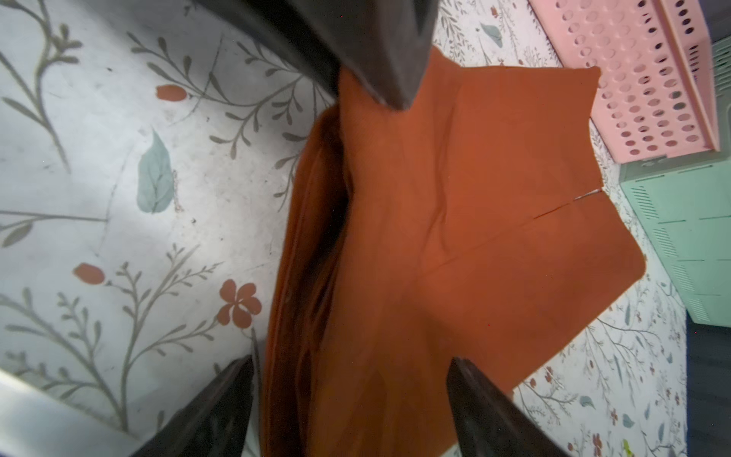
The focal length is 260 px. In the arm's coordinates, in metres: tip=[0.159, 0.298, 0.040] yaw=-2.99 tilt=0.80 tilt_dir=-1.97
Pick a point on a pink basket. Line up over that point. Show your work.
Pink basket: pixel (645, 40)
Spot straight below the gripper: (325, 350)
Offset right in the picture ≈ 0.314 m
Offset up in the picture ≈ 0.257 m
Picture right, in the arm's axes = (cos(yaw), sin(yaw)) = (cos(-2.99), sin(-2.99)) = (-0.989, -0.151)
Picture up, in the arm's axes = (-sin(yaw), cos(yaw)) = (0.151, -0.989)
Move = offset right × picture right + offset up × picture up = 0.314 × (-0.989, -0.151) + 0.257 × (0.151, -0.989) = (-0.272, -0.302) m
New position = tip + move = (0.159, 0.298) + (-0.272, -0.302) = (-0.113, -0.004) m
Length of the move = √((-0.272)² + (-0.302)²) = 0.406 m
Lined up to begin with (within 0.02 m)? 0.406 ≥ 0.02, so no
